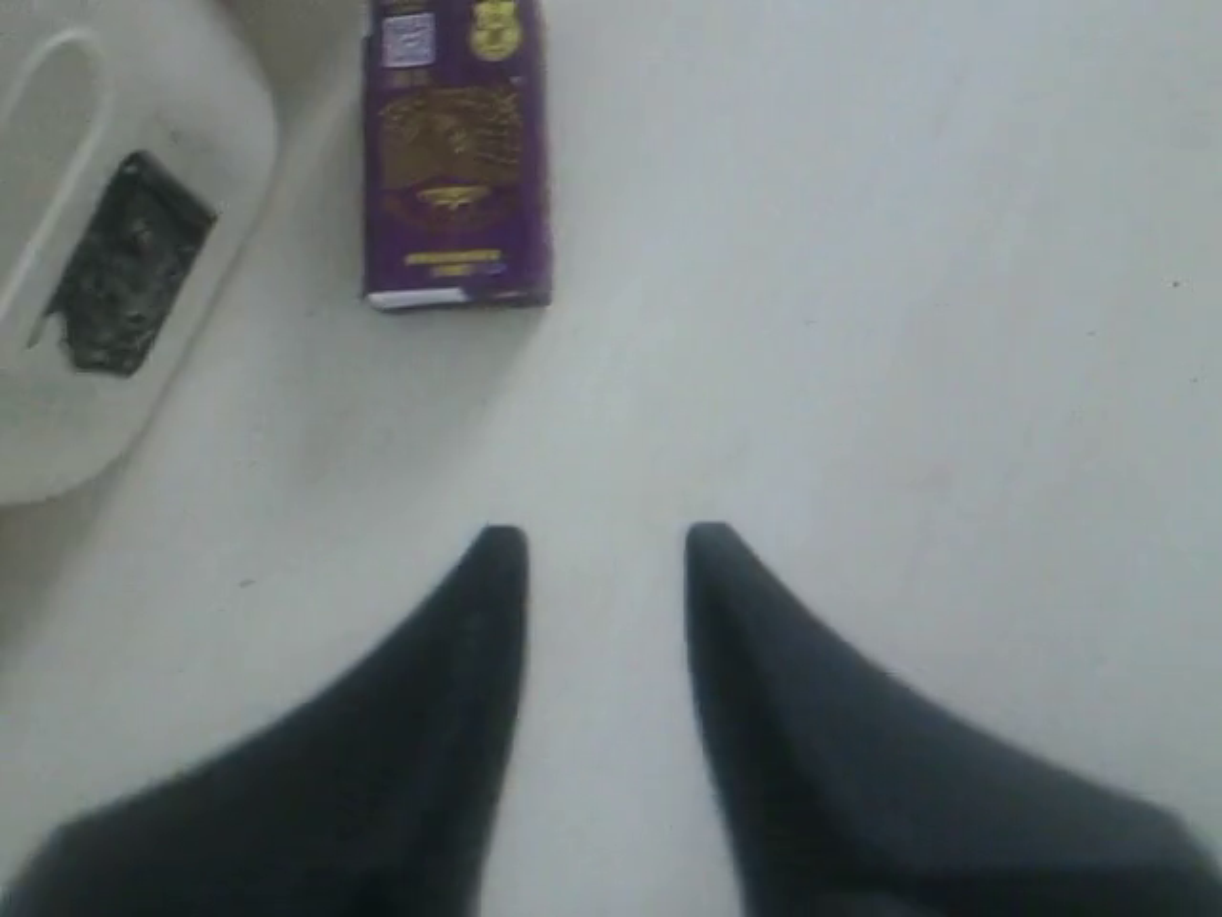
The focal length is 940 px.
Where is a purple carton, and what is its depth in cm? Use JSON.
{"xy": [455, 96], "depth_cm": 25.8}
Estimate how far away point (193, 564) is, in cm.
28.0
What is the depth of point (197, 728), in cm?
7.6
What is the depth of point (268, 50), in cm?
30.2
